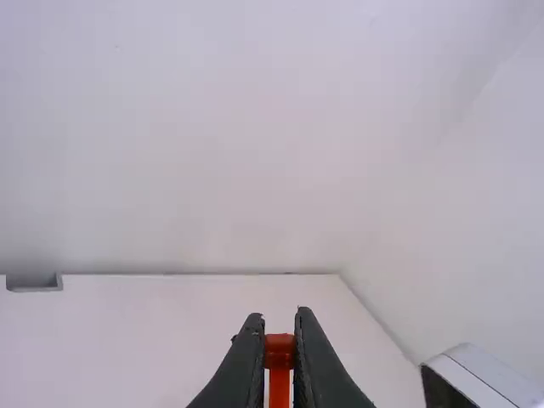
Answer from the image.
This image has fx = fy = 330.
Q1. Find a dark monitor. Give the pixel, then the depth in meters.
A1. not visible

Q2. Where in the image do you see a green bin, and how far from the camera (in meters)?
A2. not in frame

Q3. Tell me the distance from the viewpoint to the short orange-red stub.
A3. 0.079 metres

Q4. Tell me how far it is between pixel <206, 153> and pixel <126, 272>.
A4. 0.264 metres

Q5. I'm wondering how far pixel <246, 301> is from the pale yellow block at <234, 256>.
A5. not in this picture

